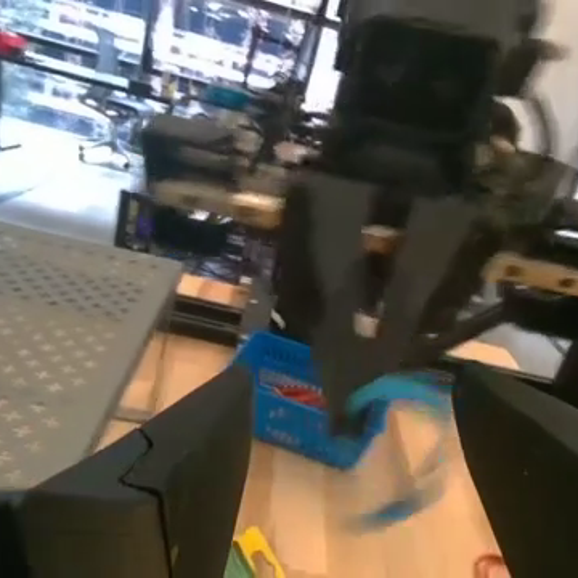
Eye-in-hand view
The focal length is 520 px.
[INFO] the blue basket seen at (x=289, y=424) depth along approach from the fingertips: 30.2 centimeters
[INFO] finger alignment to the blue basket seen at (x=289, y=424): left: 3.2 centimeters, down: 21.4 centimeters
